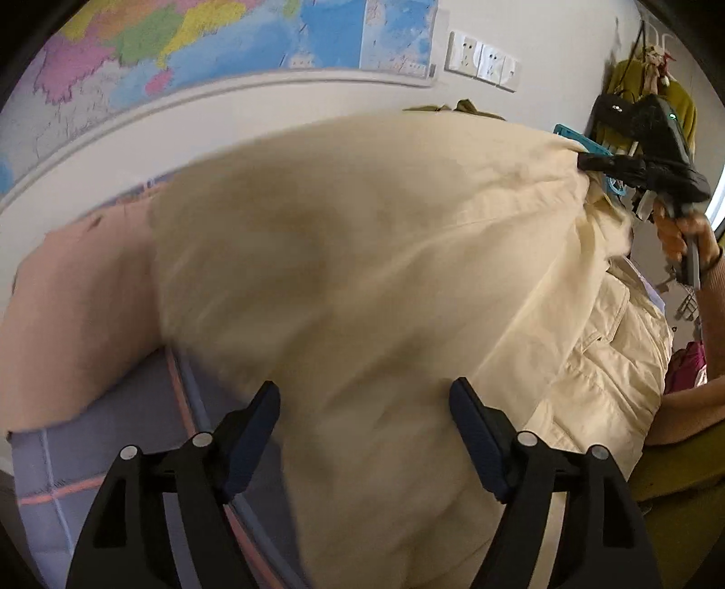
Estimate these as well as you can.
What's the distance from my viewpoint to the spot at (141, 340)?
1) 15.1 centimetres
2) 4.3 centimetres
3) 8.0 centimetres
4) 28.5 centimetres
1)

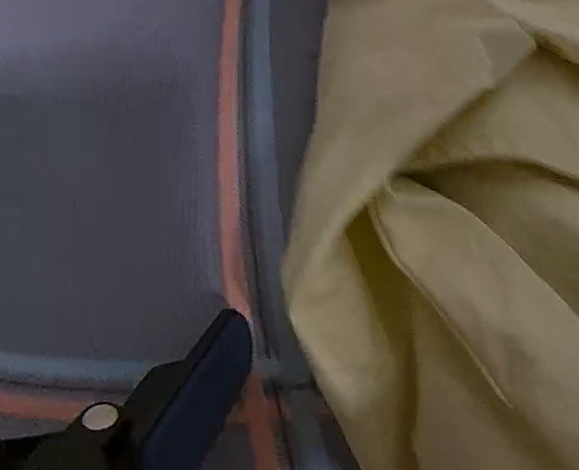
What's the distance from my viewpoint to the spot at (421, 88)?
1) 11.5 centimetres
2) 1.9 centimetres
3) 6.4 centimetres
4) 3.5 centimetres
1)

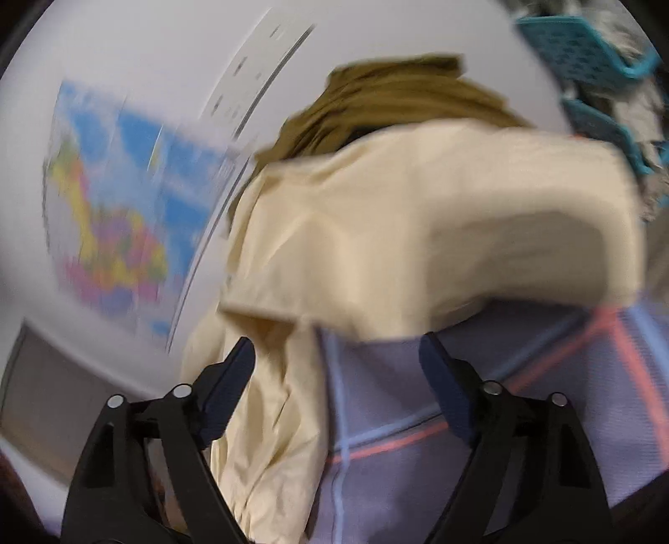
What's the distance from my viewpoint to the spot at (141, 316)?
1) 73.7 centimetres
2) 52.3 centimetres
1)

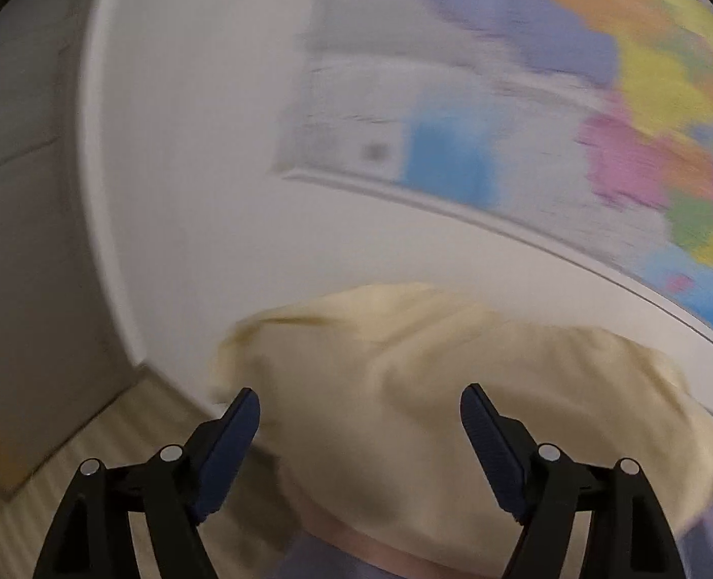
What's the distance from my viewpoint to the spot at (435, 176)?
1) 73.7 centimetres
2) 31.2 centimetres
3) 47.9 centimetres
2)

